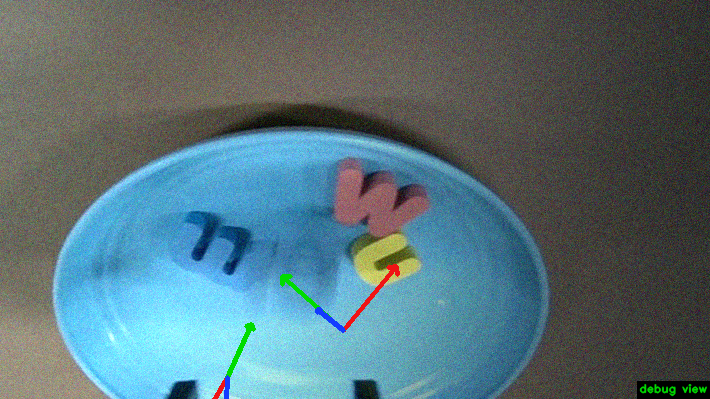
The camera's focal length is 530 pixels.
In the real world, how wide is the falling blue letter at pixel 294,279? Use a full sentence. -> Side to side, the width of the falling blue letter at pixel 294,279 is about 1.0 inches.
